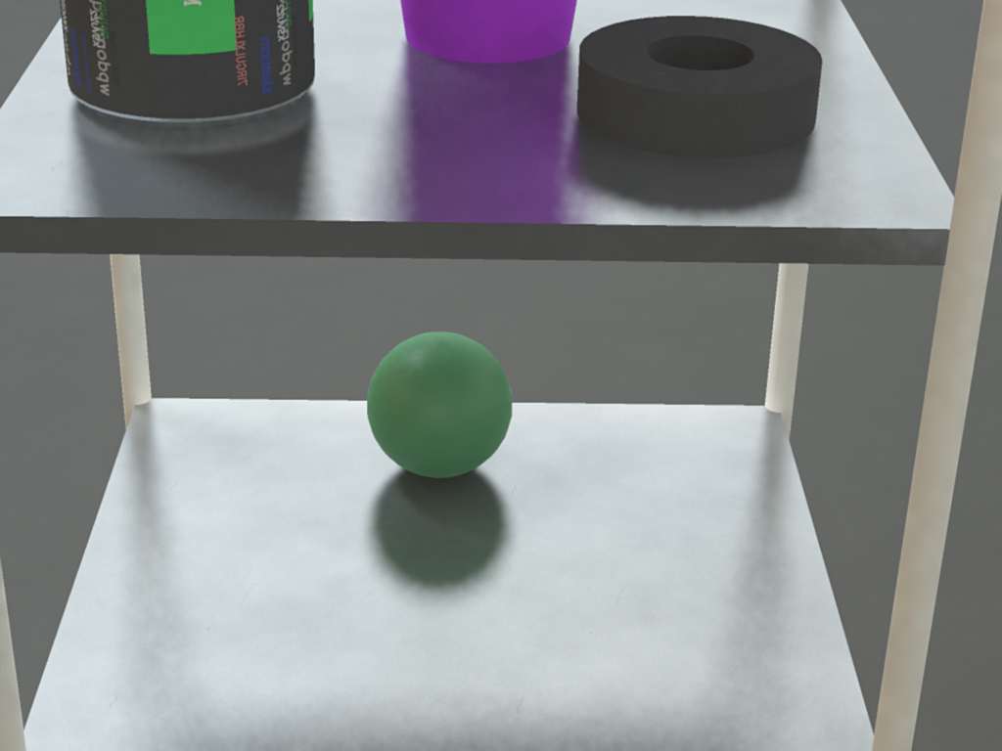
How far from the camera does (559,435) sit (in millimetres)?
747

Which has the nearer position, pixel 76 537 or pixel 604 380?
pixel 76 537

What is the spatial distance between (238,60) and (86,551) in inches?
8.95

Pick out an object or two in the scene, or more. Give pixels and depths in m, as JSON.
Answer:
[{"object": "ball", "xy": [439, 405], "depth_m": 0.681}]

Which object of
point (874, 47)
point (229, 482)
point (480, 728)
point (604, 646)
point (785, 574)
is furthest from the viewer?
point (874, 47)

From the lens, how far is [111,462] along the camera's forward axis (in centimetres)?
109.8

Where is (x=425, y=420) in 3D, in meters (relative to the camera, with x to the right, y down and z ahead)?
(-0.028, 0.017, 0.682)

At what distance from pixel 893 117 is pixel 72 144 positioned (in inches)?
9.51

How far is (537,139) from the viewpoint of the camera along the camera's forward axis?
0.527m

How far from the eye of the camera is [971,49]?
1817 mm

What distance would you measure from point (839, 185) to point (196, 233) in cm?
17.5

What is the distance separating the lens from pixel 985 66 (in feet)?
1.479

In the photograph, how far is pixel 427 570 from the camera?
66.0 cm

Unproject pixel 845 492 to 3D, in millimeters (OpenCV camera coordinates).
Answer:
(205, 69, 1083)

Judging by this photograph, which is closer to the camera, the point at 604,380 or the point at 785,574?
the point at 785,574

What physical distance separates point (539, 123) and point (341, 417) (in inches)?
9.83

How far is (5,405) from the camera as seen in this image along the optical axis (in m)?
1.156

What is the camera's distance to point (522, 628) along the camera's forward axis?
0.631m
